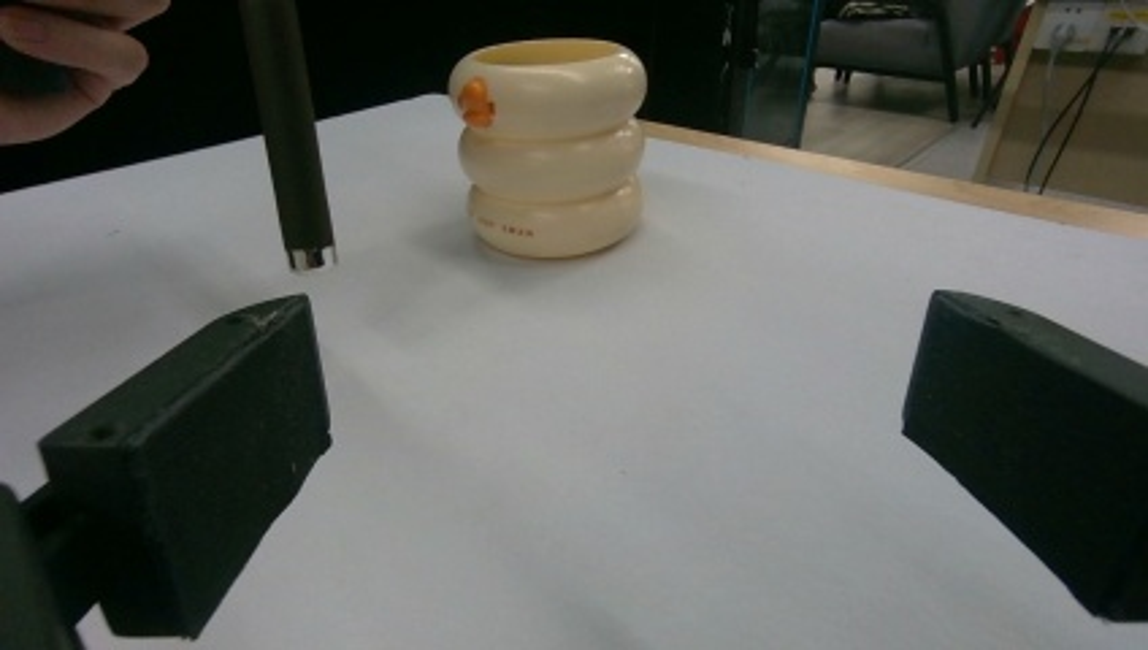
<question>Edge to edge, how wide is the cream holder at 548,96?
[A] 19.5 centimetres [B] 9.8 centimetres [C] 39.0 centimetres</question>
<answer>[B] 9.8 centimetres</answer>
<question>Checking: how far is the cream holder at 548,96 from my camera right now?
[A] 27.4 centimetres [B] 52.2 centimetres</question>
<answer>[A] 27.4 centimetres</answer>
